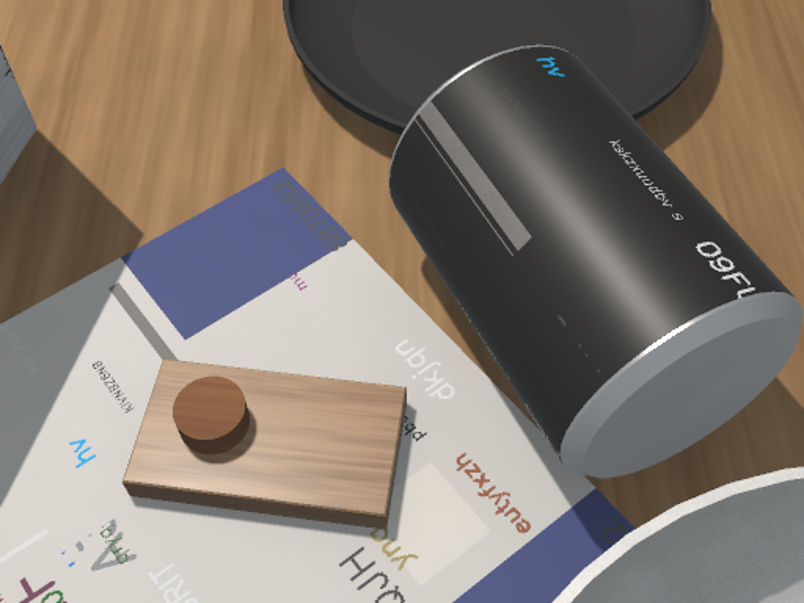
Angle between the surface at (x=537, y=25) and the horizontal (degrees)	0
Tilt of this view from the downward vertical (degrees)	35
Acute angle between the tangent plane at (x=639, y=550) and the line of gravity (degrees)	10
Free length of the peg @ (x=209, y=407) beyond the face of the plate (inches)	0.4
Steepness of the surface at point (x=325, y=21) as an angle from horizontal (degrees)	21
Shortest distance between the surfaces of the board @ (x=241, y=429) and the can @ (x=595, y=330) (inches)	1.1
